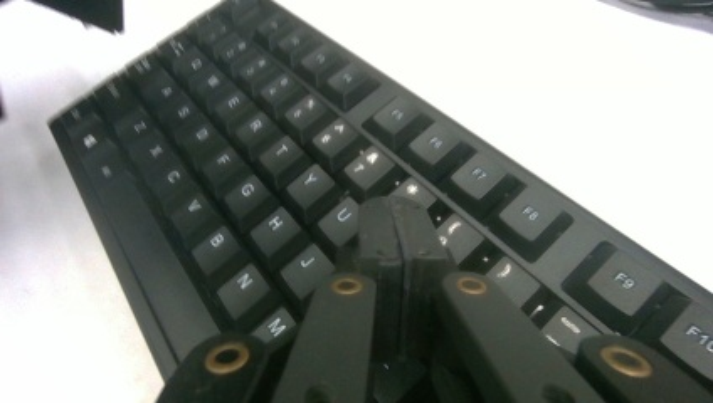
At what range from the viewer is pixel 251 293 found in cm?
11.3

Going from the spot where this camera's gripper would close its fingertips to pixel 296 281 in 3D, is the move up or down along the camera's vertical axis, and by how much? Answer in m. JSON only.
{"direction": "down", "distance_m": 0.018}

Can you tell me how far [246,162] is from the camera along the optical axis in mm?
144

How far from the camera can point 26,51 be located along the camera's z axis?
0.244 metres

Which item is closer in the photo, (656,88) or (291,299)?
(291,299)

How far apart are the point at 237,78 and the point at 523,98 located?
12.6 cm

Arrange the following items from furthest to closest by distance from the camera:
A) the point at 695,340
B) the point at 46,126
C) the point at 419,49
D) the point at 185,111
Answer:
1. the point at 46,126
2. the point at 419,49
3. the point at 185,111
4. the point at 695,340

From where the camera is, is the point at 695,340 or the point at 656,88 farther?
the point at 656,88

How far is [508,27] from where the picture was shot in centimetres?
17.8

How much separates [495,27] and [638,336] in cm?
15.0

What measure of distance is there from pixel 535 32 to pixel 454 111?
0.061 m

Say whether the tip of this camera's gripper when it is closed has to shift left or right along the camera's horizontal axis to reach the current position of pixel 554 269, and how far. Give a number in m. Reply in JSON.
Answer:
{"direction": "right", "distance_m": 0.046}

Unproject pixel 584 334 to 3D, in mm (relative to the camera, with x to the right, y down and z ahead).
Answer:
(57, 33, 90)

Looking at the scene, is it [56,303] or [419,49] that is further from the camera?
[419,49]

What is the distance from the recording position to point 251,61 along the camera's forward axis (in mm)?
166

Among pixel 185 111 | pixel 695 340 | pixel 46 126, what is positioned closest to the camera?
pixel 695 340

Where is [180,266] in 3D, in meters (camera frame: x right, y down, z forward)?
(-0.060, 0.022, 0.124)

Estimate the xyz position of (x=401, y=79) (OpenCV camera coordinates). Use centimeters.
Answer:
(2.1, -5.8, 17.4)

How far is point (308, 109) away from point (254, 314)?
0.257ft

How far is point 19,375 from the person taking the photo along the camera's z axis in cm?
13.5

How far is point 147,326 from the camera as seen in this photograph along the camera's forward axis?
12.0 centimetres

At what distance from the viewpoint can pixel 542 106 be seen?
0.152 m

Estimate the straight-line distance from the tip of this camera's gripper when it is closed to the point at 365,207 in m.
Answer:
0.017

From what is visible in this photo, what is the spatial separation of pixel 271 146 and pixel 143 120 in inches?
2.73

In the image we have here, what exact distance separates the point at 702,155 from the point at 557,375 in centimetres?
13.4

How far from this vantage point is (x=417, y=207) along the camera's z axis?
0.351 feet

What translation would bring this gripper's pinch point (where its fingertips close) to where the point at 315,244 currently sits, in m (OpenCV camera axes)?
(-0.022, 0.007, 0.007)
